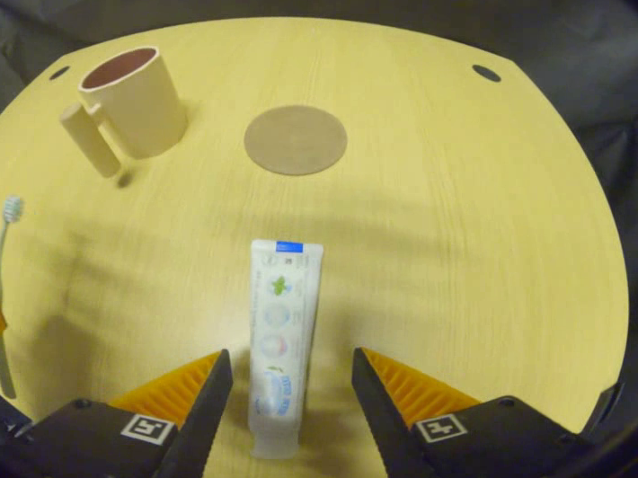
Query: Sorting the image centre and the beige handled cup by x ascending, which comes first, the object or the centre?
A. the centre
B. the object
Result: B
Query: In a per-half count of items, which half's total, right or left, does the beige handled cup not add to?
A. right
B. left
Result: A
